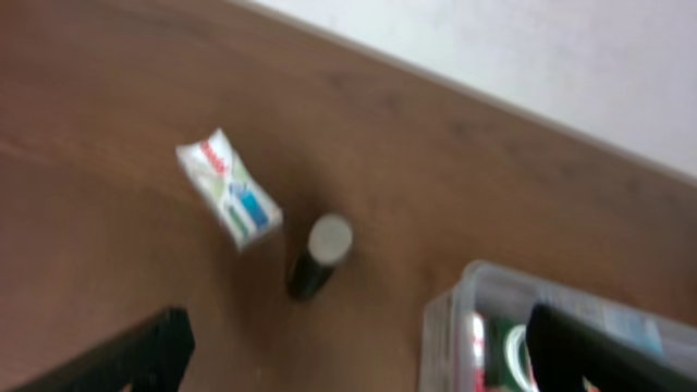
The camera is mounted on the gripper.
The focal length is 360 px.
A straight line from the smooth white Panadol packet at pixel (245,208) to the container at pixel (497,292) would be 254 millimeters long.
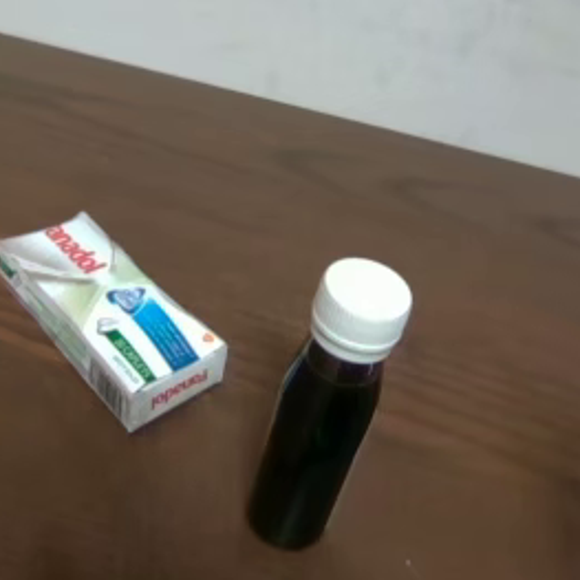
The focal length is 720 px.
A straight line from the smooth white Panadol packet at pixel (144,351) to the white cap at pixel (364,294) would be 112 millimeters long.
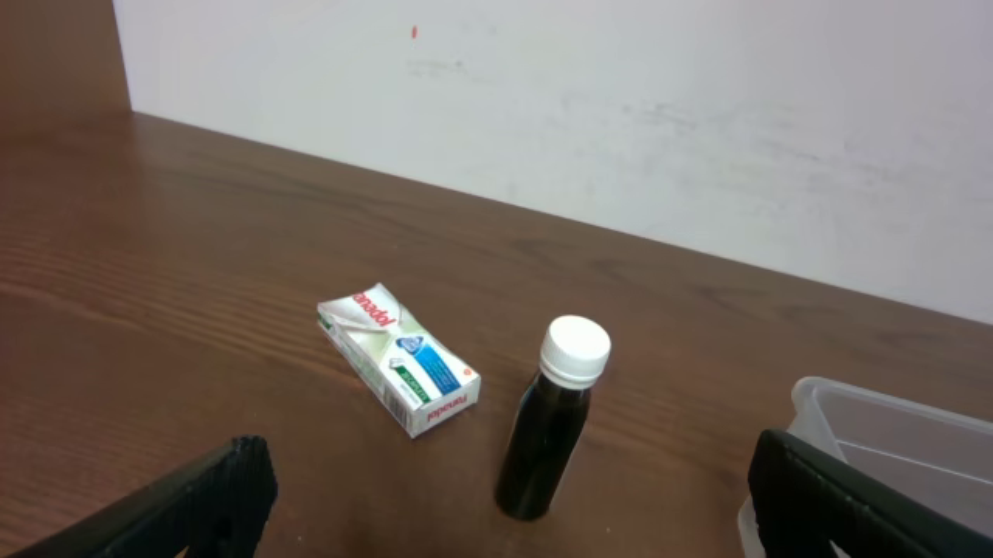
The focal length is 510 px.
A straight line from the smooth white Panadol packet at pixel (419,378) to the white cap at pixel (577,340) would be 114 millimeters long.
